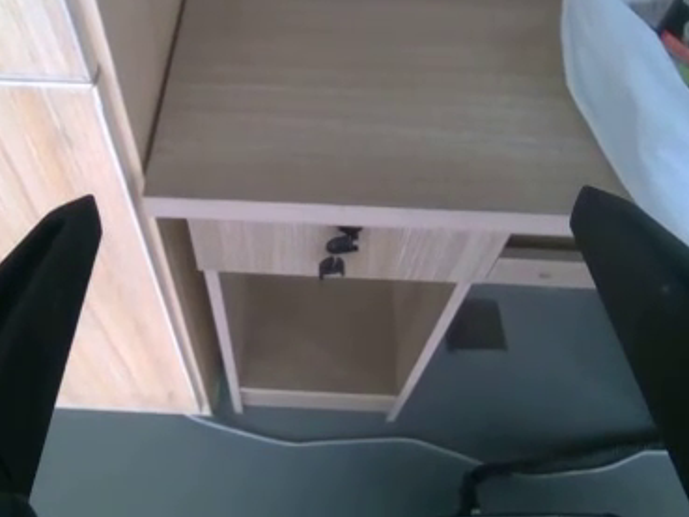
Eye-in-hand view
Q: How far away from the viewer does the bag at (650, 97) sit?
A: Estimated at 47.6 cm.
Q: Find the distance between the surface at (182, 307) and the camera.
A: Close to 71.6 cm.
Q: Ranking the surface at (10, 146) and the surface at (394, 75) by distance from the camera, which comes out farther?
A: Looks like the surface at (394, 75).
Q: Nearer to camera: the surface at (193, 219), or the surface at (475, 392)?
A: It's the surface at (193, 219).
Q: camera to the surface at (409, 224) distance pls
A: Roughly 52.7 cm.
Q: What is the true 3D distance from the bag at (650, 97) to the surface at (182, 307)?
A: Approximately 50.8 cm.
